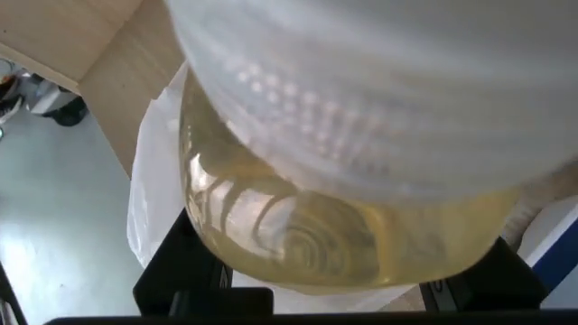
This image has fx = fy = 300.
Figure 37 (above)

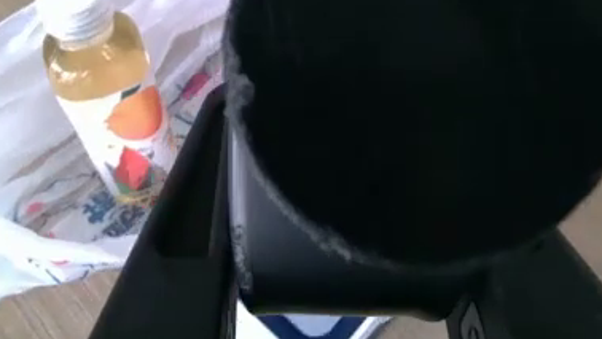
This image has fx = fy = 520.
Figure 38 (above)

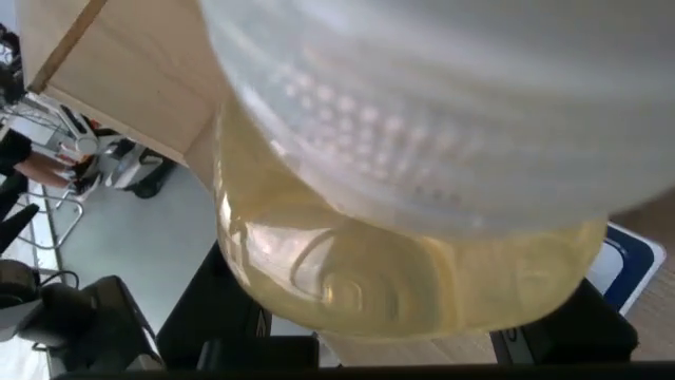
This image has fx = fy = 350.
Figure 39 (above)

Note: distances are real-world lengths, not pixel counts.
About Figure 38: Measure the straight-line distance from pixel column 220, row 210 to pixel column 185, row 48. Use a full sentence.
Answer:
The actual distance between pixel column 220, row 210 and pixel column 185, row 48 is close to 434 millimeters.
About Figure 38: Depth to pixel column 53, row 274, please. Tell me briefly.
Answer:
The depth at pixel column 53, row 274 is 344 millimeters.
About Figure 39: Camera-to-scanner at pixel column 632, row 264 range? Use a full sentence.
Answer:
The distance from the camera to the scanner at pixel column 632, row 264 is 227 millimeters.
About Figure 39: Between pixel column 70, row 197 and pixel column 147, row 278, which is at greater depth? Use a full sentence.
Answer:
Of the two, pixel column 70, row 197 and pixel column 147, row 278, the farther is pixel column 70, row 197.
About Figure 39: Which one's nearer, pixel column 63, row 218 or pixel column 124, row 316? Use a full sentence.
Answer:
Of pixel column 63, row 218 and pixel column 124, row 316, the lower depth value goes to pixel column 124, row 316.
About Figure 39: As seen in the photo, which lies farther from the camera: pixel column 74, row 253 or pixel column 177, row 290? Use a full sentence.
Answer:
Measured from the camera, the farther of pixel column 74, row 253 and pixel column 177, row 290 is pixel column 74, row 253.
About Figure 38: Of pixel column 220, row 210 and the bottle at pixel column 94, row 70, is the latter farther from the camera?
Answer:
Yes.
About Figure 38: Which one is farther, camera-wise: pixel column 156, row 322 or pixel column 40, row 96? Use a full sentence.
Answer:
Out of pixel column 156, row 322 and pixel column 40, row 96, the one further from the camera is pixel column 40, row 96.
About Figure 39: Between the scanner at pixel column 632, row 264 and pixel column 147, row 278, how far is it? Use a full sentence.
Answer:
In the real scene, pixel column 147, row 278 and the scanner at pixel column 632, row 264 are separated by 2209 millimeters, point to point.
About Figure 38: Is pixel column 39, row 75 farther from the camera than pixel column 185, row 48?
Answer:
No.
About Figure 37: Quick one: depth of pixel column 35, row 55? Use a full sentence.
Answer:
The photo places pixel column 35, row 55 at a depth of 458 millimeters.
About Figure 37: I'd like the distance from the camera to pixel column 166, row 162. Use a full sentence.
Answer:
Pixel column 166, row 162 appears at a camera distance of 213 millimeters.
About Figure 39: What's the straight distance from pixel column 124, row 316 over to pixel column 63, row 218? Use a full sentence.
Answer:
From pixel column 124, row 316 to pixel column 63, row 218 it is 3195 millimeters.
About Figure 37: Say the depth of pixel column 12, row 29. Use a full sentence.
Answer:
From the look of it, pixel column 12, row 29 is 425 millimeters from the camera.
